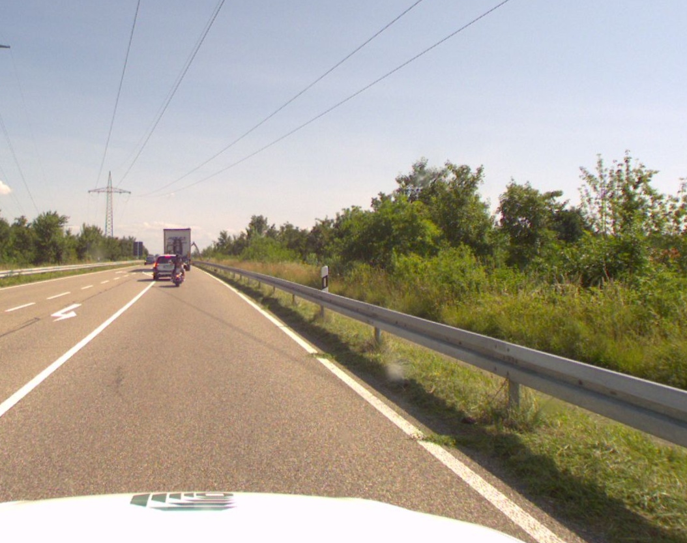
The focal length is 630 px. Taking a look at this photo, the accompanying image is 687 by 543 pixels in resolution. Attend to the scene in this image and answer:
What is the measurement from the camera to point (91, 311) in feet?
51.8

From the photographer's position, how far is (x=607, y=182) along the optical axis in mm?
24711

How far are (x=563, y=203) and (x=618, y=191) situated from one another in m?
2.15

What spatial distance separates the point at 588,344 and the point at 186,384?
6.80 meters

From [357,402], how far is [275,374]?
1645 millimetres

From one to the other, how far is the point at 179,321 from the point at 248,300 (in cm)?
666

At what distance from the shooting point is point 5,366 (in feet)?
25.8

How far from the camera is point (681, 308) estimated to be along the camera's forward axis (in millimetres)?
10943

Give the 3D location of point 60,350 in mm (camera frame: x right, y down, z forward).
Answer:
(-4492, 1269, 9364)

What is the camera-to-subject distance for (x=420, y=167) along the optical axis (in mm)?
41626

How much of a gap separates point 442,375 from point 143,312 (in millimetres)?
10277

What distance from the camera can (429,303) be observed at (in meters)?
17.6

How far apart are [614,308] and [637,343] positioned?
1252 millimetres

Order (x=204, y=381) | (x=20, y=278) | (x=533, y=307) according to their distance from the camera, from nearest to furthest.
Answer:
(x=204, y=381) → (x=533, y=307) → (x=20, y=278)

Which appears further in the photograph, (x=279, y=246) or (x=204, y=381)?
(x=279, y=246)

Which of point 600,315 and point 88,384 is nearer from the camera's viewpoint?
point 88,384

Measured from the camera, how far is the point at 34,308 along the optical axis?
1676 centimetres

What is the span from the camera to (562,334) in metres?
11.6

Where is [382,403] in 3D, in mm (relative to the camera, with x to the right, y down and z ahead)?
(313, 1304, 6700)

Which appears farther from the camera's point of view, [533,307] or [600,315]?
[533,307]

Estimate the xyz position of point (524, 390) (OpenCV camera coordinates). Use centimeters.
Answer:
(144, 100, 608)

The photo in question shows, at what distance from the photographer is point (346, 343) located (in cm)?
1049

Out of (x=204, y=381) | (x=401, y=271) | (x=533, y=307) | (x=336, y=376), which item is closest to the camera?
(x=204, y=381)
